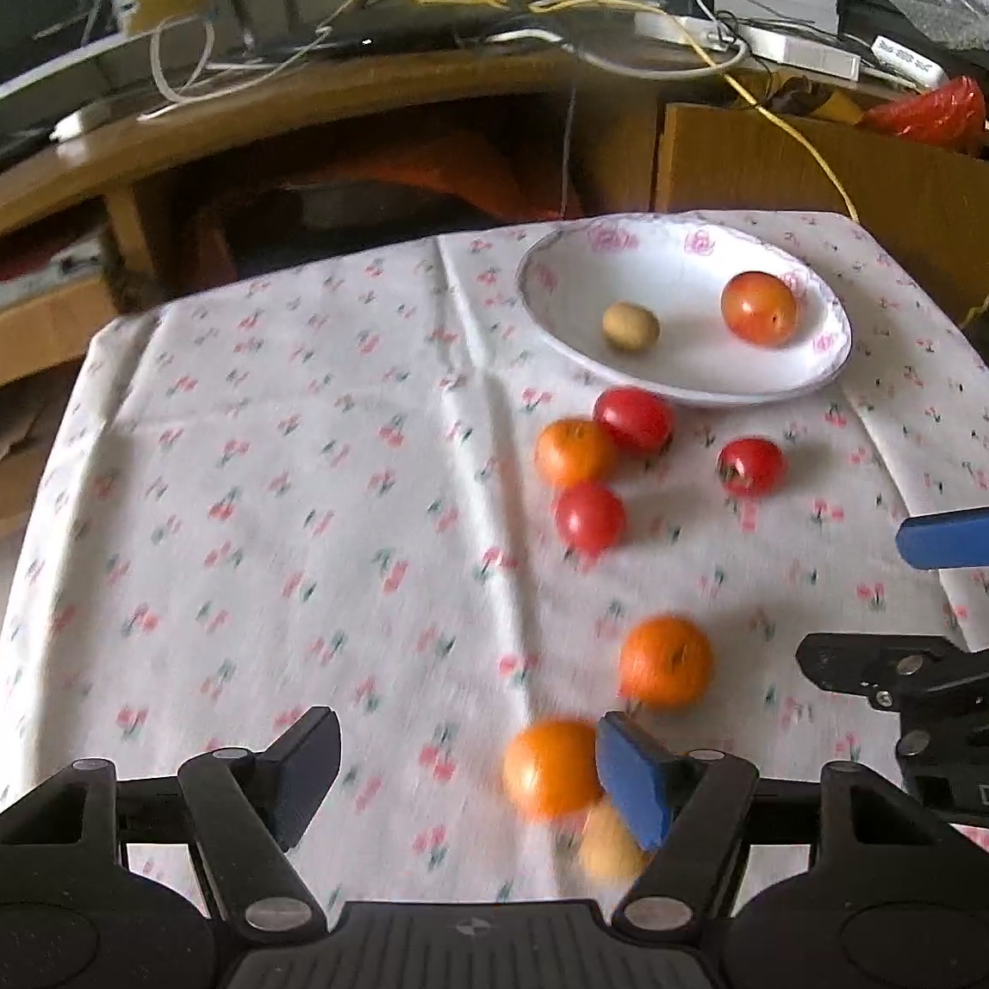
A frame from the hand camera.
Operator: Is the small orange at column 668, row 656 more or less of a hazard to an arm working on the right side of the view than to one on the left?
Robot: More.
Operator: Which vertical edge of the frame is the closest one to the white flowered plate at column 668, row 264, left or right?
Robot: Right.
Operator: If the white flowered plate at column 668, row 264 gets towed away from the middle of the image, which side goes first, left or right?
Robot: Right.
